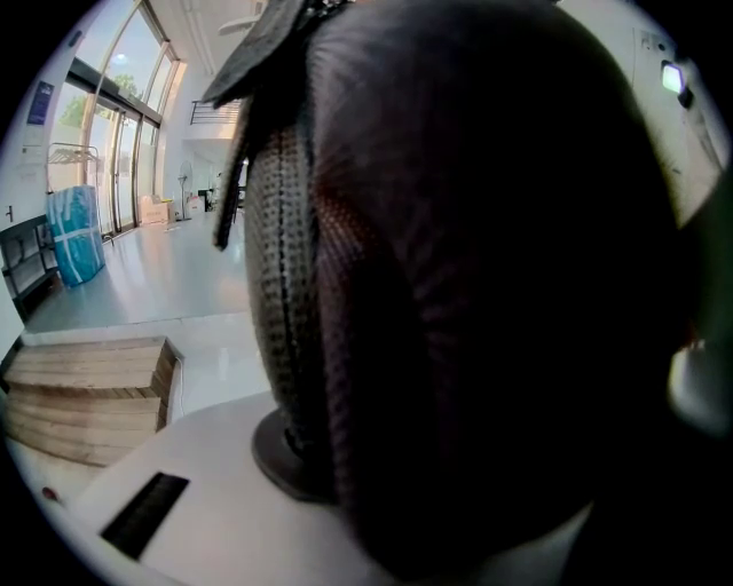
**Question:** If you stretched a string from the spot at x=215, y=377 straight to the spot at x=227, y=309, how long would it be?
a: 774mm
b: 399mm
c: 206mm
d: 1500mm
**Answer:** b

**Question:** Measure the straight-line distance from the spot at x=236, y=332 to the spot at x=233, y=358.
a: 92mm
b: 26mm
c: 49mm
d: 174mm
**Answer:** d

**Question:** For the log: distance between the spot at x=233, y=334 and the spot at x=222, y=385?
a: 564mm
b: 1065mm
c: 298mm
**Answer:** c

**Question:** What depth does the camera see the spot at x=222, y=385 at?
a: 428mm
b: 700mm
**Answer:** b

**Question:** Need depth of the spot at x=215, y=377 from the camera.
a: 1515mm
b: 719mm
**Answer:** b

